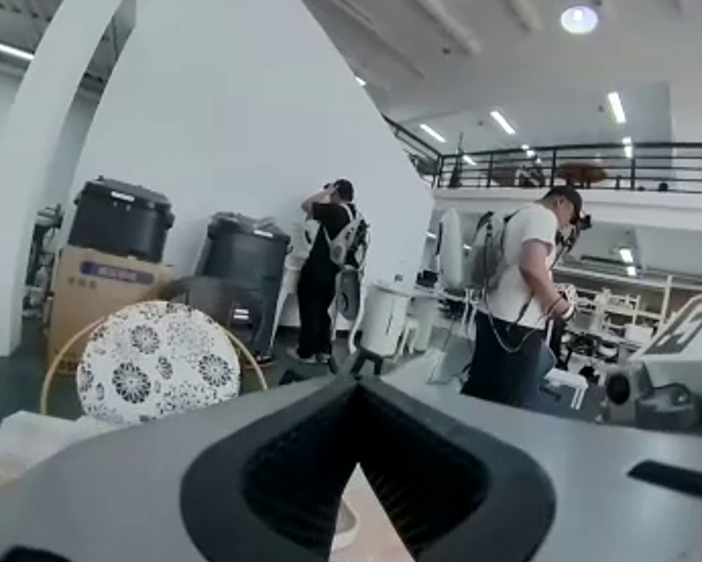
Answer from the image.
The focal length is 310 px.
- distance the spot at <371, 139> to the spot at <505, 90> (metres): 3.91
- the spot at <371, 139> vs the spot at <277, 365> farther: spot at <371, 139>
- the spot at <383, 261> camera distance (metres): 3.46
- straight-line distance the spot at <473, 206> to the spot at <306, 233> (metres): 3.74
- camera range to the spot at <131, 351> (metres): 0.66
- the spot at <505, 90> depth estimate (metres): 4.84
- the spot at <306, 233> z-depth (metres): 2.39
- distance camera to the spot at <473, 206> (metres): 5.03
